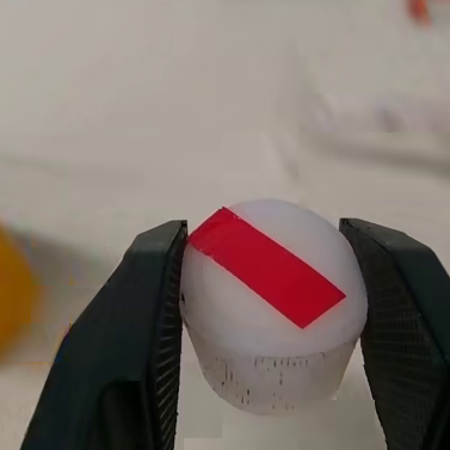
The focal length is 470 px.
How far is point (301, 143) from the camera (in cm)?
29.1
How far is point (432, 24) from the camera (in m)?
0.41
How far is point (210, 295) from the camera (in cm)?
8.2
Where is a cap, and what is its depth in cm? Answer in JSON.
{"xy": [272, 303], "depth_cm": 7.8}
